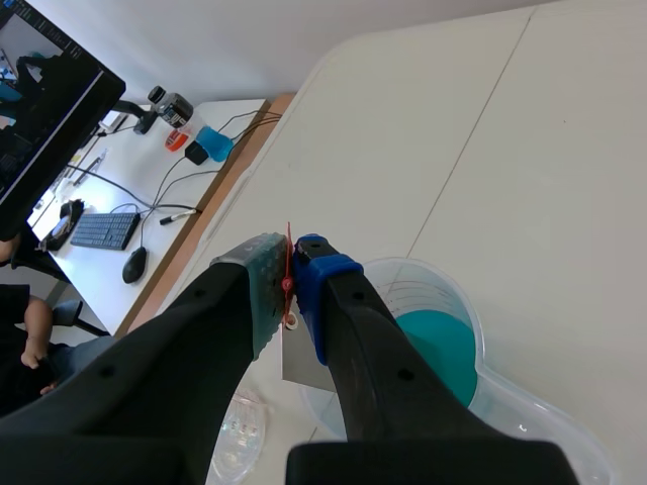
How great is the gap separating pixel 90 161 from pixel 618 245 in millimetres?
1902

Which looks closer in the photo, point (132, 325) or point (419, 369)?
point (419, 369)

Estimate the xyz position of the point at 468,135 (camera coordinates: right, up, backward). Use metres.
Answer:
(0.117, 0.088, -0.332)

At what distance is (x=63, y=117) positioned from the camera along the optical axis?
1.165 meters

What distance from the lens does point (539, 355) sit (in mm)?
228

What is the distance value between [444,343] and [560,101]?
21.0 cm

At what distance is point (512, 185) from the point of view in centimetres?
28.9

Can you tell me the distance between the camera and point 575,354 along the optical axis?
0.218 meters

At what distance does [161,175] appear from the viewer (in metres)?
1.177

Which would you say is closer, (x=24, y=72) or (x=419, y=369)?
(x=419, y=369)

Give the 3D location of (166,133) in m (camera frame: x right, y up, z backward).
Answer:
(-0.550, 0.359, -1.326)

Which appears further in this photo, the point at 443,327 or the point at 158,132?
the point at 158,132

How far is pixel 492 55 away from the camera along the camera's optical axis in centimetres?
35.9

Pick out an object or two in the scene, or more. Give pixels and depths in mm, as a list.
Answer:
- thin orange handle [288,271]: 128 mm

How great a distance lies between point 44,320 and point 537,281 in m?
1.477

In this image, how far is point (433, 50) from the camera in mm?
410

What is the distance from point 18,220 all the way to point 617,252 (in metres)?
1.447

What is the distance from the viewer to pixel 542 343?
0.230m
